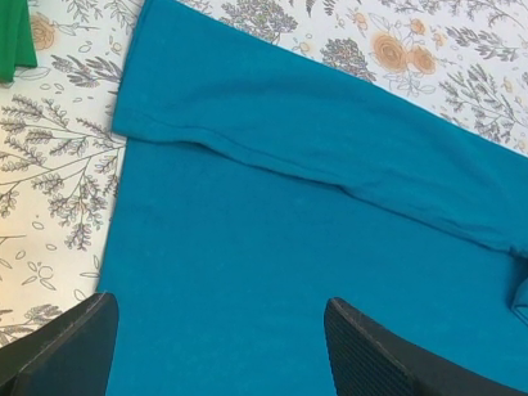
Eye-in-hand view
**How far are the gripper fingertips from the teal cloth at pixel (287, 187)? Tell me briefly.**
About 24.6 centimeters from the teal cloth at pixel (287, 187).

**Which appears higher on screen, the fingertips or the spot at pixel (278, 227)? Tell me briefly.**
In the 2D image, the spot at pixel (278, 227) appears higher than the fingertips.

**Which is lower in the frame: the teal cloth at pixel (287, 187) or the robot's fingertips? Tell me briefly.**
The robot's fingertips are lower in the frame.

